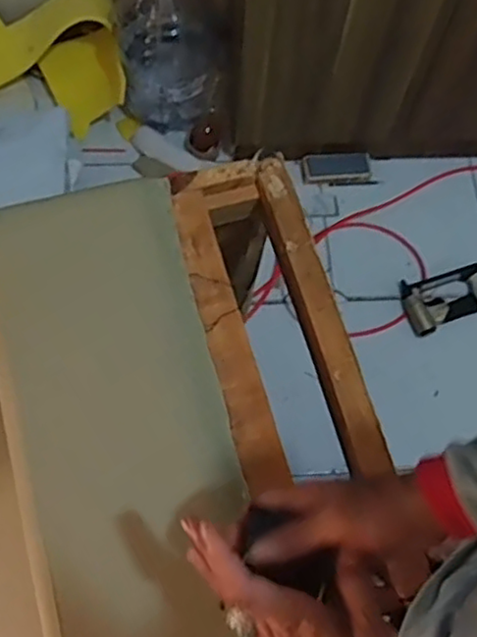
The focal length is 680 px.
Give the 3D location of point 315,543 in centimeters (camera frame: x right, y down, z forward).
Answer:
(5.4, 15.7, 47.3)

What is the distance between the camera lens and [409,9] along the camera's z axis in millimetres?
1254

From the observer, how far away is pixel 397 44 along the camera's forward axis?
4.368 feet

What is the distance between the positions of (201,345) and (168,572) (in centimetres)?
23.4

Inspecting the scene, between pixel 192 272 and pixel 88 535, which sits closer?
pixel 88 535

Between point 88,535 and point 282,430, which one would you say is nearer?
point 88,535

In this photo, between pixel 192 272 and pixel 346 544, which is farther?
pixel 192 272

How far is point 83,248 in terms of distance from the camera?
75.4 centimetres

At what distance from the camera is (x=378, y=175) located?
1653 mm

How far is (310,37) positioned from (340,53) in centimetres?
7.1

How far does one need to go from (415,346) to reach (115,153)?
86.1 centimetres

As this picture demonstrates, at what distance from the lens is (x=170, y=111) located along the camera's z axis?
170.1 centimetres

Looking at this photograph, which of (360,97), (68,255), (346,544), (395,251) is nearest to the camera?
(346,544)

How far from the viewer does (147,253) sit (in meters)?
0.75

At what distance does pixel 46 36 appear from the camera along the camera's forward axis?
1.67 metres

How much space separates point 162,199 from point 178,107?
995mm

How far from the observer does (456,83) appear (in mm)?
1505

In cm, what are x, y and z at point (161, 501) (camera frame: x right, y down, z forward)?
(-7.7, 18.1, 66.6)

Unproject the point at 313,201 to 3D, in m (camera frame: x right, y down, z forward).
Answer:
(0.182, -0.285, 1.652)

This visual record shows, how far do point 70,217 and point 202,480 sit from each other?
33.2 cm

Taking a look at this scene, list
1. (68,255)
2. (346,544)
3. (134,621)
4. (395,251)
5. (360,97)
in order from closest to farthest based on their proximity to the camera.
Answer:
1. (346,544)
2. (134,621)
3. (68,255)
4. (360,97)
5. (395,251)

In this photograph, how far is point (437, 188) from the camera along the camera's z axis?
1.65 metres

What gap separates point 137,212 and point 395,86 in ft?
2.92
